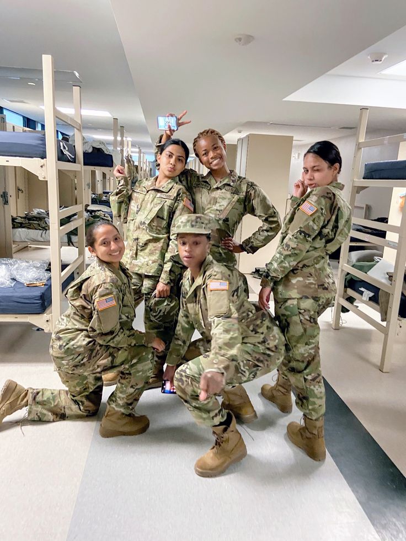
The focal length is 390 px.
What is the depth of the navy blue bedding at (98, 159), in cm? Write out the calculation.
Edge pixels: (83, 156), (113, 158)
Actual size ≈ 39.5 cm
Size in the image = √((113 − 83)² + (158 − 156)²) = 30 px
Distance = focal length × actual size / size in the image = 390 × 39.5 / 30 = 513.5 cm
